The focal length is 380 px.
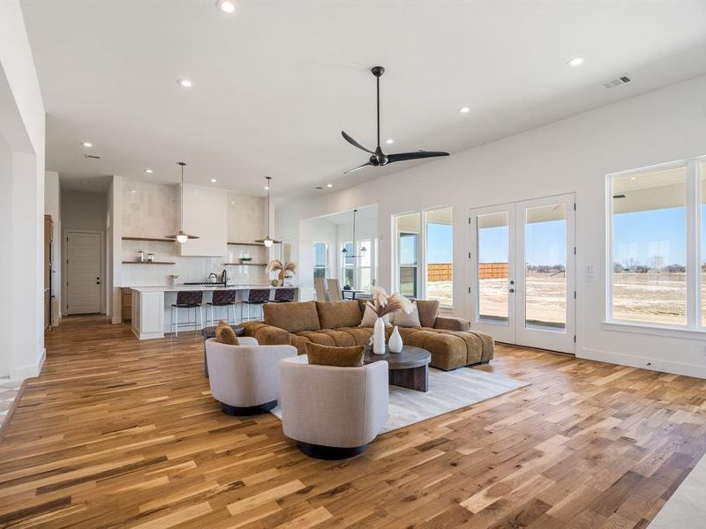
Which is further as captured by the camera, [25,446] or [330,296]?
[330,296]

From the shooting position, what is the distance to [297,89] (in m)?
4.56

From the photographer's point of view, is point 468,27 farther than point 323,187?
No

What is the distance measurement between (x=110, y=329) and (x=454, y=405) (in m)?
7.46

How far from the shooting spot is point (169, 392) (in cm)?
390

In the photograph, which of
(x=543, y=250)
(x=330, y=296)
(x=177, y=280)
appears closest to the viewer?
(x=543, y=250)

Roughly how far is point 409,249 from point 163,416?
614 centimetres

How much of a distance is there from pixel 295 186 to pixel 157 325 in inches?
188

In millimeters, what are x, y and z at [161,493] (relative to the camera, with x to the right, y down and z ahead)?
(-1093, 1303, 2130)

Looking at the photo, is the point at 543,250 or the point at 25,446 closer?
the point at 25,446

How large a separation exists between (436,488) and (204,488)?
4.43 feet

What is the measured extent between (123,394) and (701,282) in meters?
6.58

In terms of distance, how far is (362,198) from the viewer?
9.45 meters

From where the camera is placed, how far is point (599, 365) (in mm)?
5052

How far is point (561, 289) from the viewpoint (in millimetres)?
5769

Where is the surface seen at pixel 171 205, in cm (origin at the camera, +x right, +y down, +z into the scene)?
(-464, -150, 957)

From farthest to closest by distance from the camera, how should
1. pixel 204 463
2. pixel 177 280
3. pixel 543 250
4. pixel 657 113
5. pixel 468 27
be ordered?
pixel 177 280, pixel 543 250, pixel 657 113, pixel 468 27, pixel 204 463

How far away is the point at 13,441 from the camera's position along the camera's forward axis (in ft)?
9.14

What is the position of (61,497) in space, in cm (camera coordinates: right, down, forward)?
(-163, 131, 209)

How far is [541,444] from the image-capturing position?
278 centimetres

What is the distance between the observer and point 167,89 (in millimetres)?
4520

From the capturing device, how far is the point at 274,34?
3.50m

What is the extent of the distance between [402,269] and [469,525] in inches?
263
